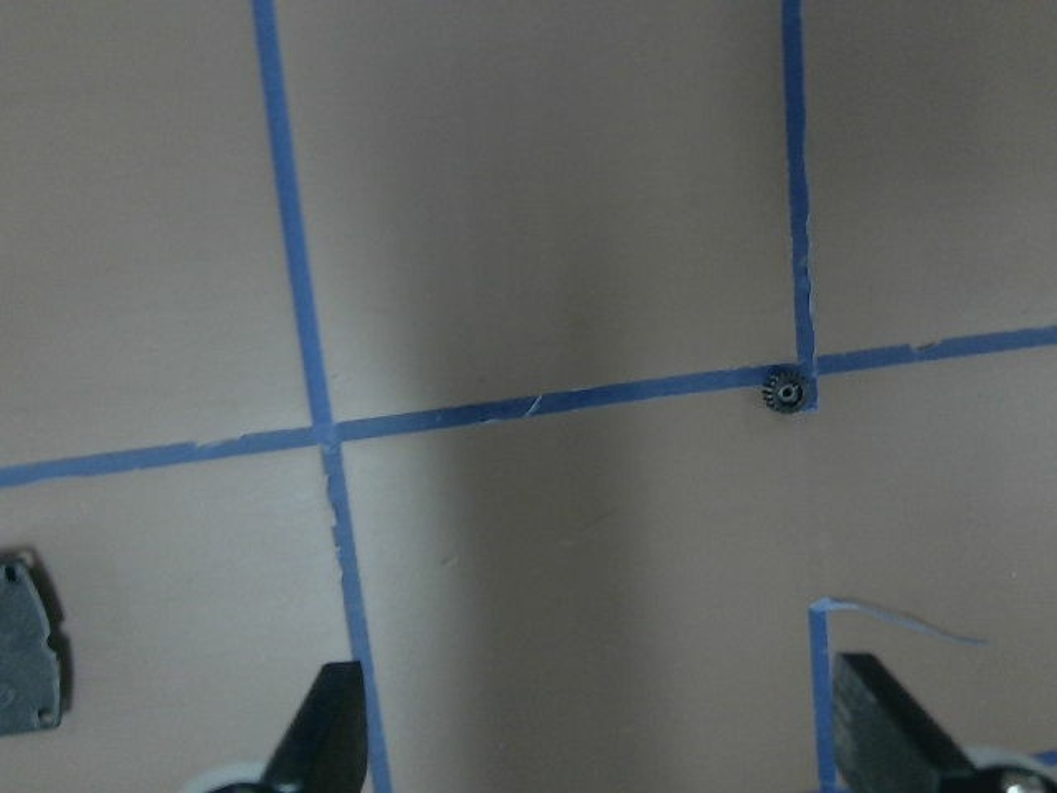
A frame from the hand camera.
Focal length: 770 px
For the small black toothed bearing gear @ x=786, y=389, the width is 2.3 cm.
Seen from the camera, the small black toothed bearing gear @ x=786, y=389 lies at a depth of 38.4 cm.
